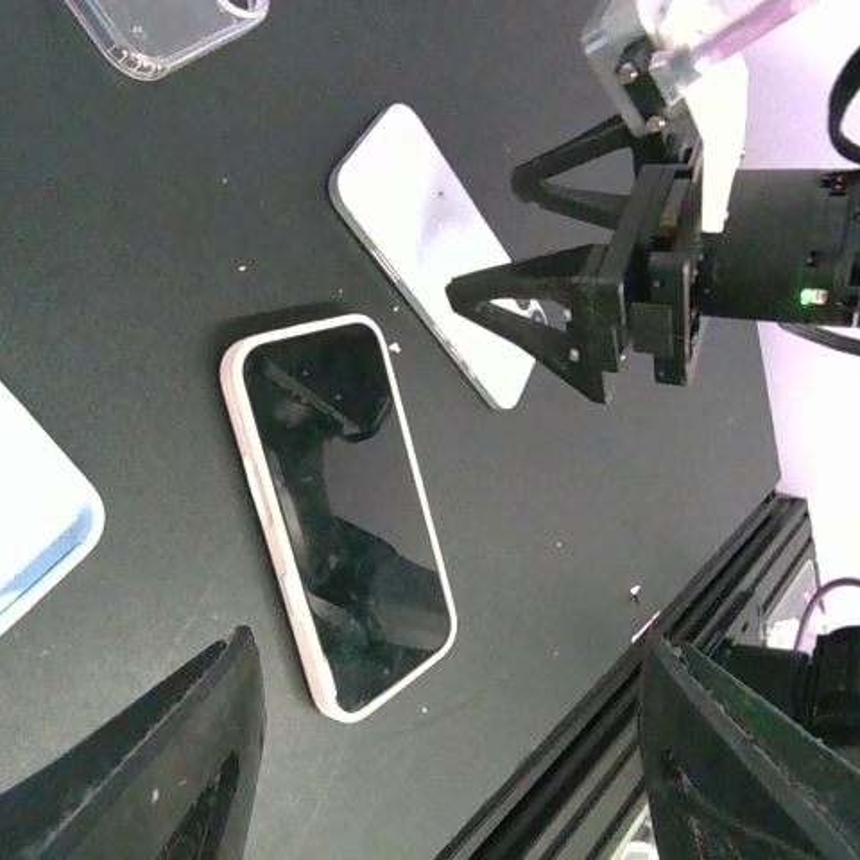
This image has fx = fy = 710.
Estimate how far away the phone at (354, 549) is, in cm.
28.1
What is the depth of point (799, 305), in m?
0.249
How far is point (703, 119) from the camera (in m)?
0.225
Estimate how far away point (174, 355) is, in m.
0.236
